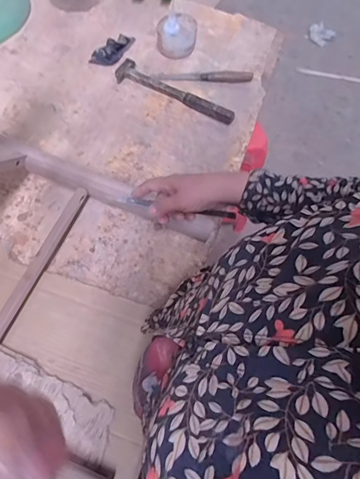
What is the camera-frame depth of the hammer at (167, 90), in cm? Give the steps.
Edges: (117, 68), (234, 114)
Actual span parallel to the image plane ≈ 26.2 cm
Span in the image = √((234 − 117)² + (114 − 68)²) = 126 px
Focal length ≈ 370 px
Depth = focal length × actual span ÷ span in the image = 370 × 26.2 ÷ 126 = 76.9 cm
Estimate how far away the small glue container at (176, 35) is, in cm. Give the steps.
Edges: (176, 12), (176, 59)
Actual span parallel to the image plane ≈ 10.5 cm
Span in the image = 59 − 12 = 47 px
Depth = focal length × actual span ÷ span in the image = 370 × 10.5 ÷ 47 = 82.7 cm
